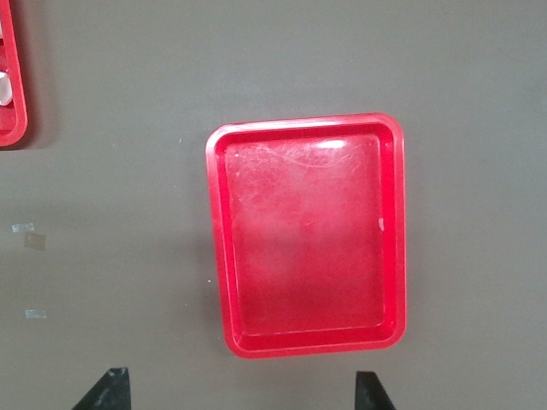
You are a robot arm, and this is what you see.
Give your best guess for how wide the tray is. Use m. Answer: 0.266 m.
